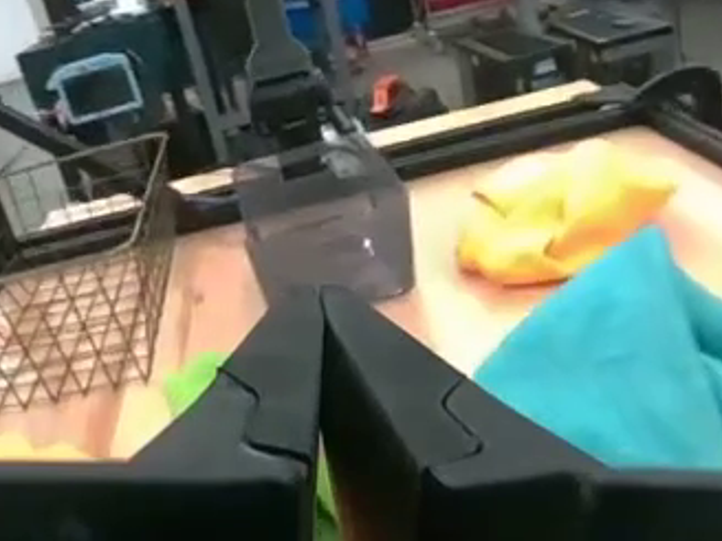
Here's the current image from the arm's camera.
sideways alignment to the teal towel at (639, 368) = Right by 0.19 m
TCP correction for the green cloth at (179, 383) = Left by 0.05 m, down by 0.19 m
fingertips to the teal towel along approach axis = 0.22 m
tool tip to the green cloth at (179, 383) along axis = 0.24 m
